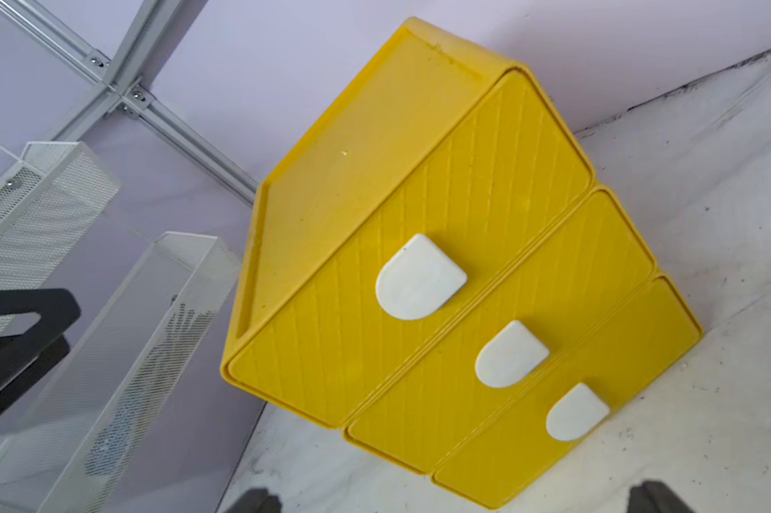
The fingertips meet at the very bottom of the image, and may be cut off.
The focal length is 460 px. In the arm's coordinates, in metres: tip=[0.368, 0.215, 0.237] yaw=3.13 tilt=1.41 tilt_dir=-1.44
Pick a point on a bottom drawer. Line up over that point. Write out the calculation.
Bottom drawer: at (568, 392)
Where the gripper would land: below the picture
Gap right in the picture ≈ -0.036 m
Gap up in the picture ≈ 0.127 m
Picture right, in the arm's axes = (cos(yaw), sin(yaw)) = (cos(3.13), sin(3.13)) = (-1.000, 0.012)
Picture up, in the arm's axes = (-sin(yaw), cos(yaw)) = (-0.012, -1.000)
Move = gap right × picture right + gap up × picture up = -0.036 × (-1.000, 0.012) + 0.127 × (-0.012, -1.000) = (0.034, -0.127) m
Goal = tip + move = (0.368, 0.215) + (0.034, -0.127) = (0.402, 0.088) m
Distance to move = √(0.034² + (-0.127)²) = 0.131 m
Lined up to begin with (within 0.02 m)? 0.131 ≥ 0.02, so no
